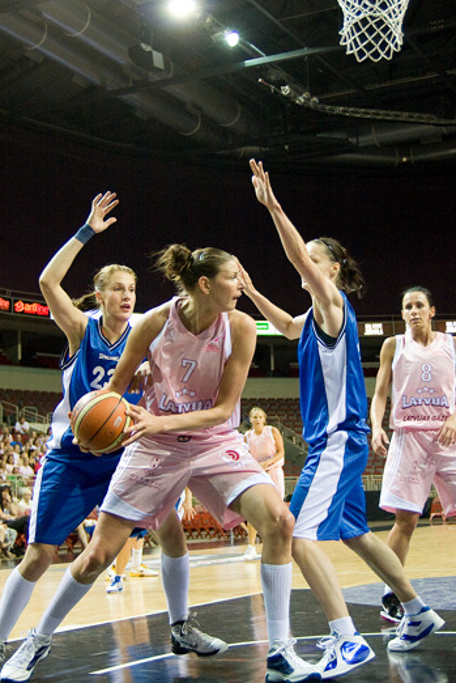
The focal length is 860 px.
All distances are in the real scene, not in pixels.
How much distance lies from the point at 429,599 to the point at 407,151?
2332 centimetres

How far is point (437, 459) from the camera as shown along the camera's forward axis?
555 centimetres

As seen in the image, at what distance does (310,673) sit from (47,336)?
25.9 meters

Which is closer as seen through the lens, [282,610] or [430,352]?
[282,610]

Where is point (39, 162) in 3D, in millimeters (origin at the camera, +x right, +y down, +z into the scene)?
(-5705, -5412, 26201)

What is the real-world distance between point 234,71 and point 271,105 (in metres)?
4.27

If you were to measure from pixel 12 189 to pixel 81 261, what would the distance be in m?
3.03

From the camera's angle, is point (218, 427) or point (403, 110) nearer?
point (218, 427)

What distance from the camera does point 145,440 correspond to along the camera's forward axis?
4.20 metres

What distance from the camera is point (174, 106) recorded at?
24.0 metres

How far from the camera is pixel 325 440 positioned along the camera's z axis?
4.34m

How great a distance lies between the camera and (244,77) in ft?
77.5

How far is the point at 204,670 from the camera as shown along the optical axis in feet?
14.3

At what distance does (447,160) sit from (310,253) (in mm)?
24212

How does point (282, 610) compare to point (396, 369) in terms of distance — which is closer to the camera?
point (282, 610)

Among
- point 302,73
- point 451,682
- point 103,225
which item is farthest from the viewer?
point 302,73

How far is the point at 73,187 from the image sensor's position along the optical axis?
26.9 m

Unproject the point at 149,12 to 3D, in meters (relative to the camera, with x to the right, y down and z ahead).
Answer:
(-1.68, -7.06, 18.46)

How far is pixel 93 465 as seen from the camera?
14.9 feet

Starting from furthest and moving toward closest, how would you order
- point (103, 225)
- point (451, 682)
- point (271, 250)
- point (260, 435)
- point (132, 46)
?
point (271, 250), point (132, 46), point (260, 435), point (103, 225), point (451, 682)

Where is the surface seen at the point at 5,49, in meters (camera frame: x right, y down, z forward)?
(-5.57, -7.32, 21.61)

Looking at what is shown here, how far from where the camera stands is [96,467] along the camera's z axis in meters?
4.54

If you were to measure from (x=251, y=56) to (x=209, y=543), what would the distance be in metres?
12.3
